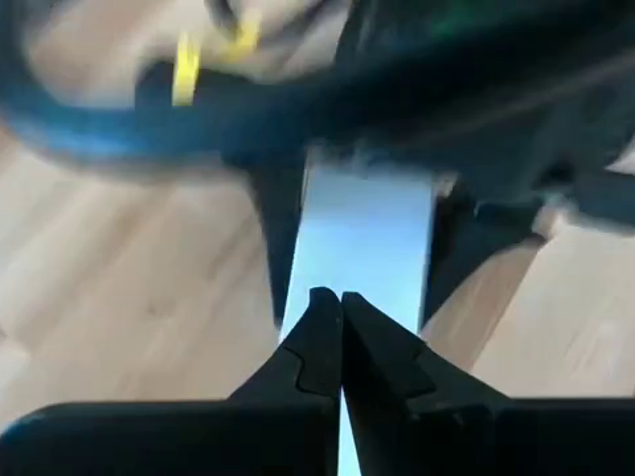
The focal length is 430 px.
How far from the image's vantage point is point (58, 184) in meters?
0.23

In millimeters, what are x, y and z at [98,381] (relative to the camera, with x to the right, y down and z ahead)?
(-104, 68, 199)

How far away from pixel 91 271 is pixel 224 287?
6.8 centimetres

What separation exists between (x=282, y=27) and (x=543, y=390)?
0.25 meters

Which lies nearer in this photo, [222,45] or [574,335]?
[574,335]

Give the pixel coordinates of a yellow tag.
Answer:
(188, 60)

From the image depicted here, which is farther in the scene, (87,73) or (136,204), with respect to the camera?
(87,73)

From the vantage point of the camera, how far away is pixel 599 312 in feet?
0.72

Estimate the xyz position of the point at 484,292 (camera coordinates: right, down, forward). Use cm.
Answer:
(8.4, 2.8, 22.0)

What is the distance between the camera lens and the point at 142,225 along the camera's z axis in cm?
22.3

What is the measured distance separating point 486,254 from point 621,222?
46 mm

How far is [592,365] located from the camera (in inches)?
8.34

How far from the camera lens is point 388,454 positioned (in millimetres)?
67

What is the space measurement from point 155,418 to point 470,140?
0.274 ft

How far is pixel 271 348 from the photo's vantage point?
20.8cm

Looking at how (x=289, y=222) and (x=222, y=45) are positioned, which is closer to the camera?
(x=289, y=222)

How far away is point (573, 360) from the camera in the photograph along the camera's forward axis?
212mm

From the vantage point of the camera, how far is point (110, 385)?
0.654 ft
